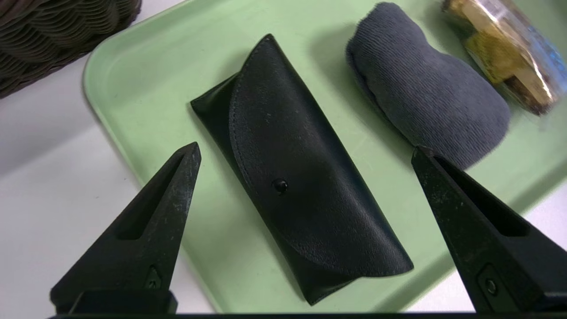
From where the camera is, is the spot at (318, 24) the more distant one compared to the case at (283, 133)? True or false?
True.
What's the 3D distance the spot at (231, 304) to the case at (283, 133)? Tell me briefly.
Roughly 4.8 inches in a straight line.
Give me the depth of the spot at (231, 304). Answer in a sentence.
The camera is 7.7 inches from the spot at (231, 304).
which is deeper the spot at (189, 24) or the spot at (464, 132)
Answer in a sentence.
The spot at (189, 24) is further away.
